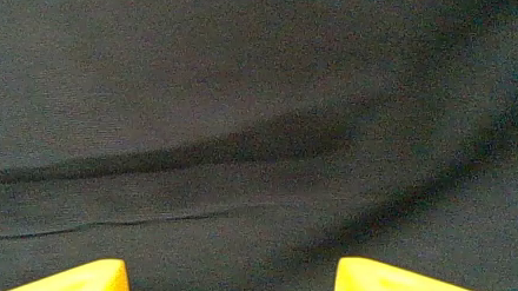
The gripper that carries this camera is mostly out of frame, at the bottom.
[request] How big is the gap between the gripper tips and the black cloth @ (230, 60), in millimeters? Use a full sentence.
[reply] The Euclidean distance from the gripper fingertips to the black cloth @ (230, 60) is 63mm.
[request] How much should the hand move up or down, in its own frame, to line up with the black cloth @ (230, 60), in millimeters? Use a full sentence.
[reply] The up/down offset of the black cloth @ (230, 60) from the tool axis, in the tool frame, is 26mm up.
